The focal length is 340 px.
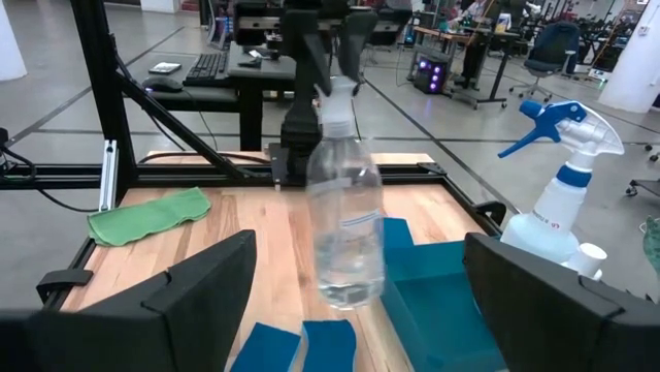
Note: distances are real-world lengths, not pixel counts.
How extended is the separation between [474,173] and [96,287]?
9.799ft

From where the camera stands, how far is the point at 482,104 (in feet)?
16.349

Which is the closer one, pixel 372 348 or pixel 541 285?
pixel 541 285

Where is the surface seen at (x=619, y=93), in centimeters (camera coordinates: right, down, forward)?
(422.8, -135.0, 486.6)

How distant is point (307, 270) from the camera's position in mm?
554

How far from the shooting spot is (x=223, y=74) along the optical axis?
1.236 m

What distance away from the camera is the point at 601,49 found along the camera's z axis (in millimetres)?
5385

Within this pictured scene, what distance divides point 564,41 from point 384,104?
302.3cm

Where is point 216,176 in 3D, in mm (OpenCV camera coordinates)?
(-259, -22, 761)

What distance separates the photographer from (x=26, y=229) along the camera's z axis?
6.153 ft

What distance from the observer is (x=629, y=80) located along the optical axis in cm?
474.1

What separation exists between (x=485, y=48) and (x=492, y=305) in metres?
5.484

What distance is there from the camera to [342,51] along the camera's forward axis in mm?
337

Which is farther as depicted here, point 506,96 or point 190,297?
point 506,96

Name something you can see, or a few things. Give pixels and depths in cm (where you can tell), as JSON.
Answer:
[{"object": "clear plastic bottle", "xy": [344, 223]}, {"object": "blue tray", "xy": [454, 300], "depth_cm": 53.1}]

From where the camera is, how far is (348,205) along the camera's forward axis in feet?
1.115

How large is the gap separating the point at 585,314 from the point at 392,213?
673mm

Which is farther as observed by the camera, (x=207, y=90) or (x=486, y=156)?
(x=486, y=156)
